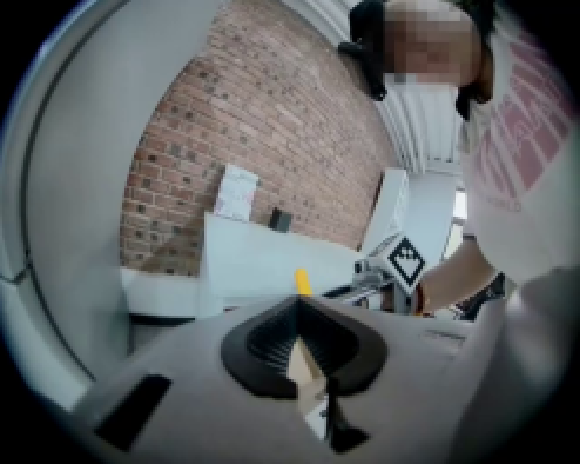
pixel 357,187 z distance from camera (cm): 136.6
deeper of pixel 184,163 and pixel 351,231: pixel 351,231
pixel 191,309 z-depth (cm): 63.3
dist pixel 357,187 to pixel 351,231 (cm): 50.8
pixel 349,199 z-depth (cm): 133.2
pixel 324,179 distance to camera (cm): 104.6
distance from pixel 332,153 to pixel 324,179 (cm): 23.0
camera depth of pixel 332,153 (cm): 100.6
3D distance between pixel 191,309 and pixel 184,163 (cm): 78.7
